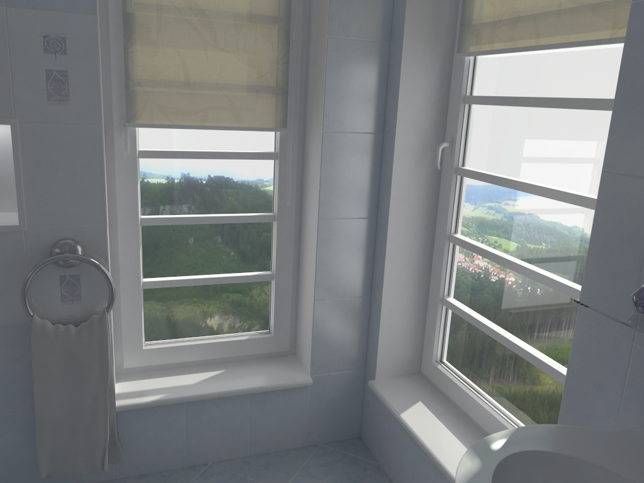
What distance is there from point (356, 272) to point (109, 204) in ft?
3.25

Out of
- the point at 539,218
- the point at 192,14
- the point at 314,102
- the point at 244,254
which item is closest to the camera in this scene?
the point at 539,218

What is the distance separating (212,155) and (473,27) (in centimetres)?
105

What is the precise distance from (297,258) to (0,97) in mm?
1225

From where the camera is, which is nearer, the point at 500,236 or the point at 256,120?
the point at 500,236

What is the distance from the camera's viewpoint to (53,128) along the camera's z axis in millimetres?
1765

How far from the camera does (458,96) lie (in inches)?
79.2

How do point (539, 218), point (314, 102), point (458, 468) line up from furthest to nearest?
point (314, 102) > point (539, 218) > point (458, 468)

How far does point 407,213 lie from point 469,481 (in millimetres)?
1336

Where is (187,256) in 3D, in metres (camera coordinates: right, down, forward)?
(-0.54, 0.06, 2.22)

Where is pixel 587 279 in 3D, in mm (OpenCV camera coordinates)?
(590, 85, 1242)

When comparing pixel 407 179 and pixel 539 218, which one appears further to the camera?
pixel 407 179

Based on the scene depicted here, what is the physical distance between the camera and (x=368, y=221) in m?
2.23

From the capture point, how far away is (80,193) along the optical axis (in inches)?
72.4

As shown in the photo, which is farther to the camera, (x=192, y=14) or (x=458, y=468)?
(x=192, y=14)

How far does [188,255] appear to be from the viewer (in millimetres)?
2224

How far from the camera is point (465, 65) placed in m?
1.97

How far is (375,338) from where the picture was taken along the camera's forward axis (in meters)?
2.30

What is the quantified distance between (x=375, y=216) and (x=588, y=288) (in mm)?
1084

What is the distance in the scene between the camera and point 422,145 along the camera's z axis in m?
2.12

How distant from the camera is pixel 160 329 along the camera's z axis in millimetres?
2261

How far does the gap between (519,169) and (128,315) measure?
1.53 meters

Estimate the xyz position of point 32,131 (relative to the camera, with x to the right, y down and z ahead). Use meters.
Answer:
(-0.91, -0.34, 1.75)
